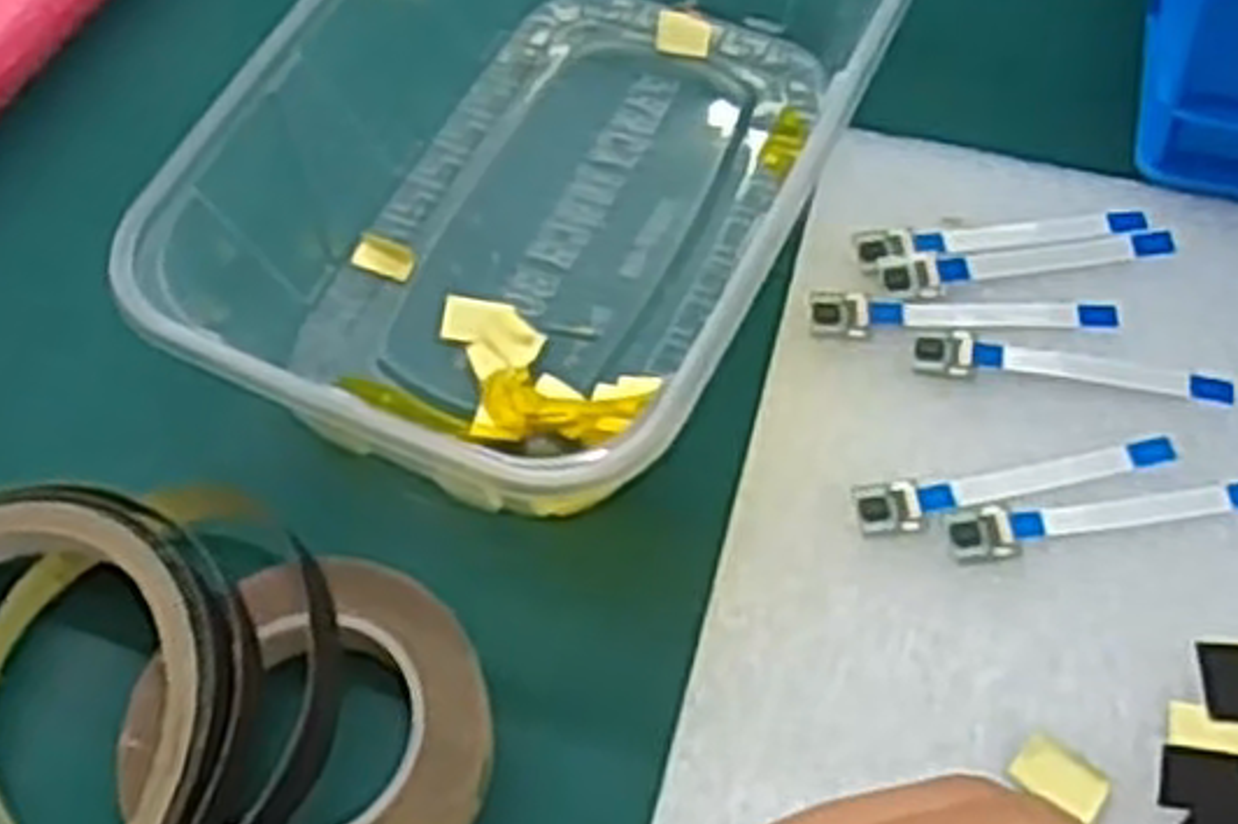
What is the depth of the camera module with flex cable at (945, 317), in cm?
31.8
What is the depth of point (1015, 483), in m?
0.292
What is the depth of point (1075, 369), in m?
0.307
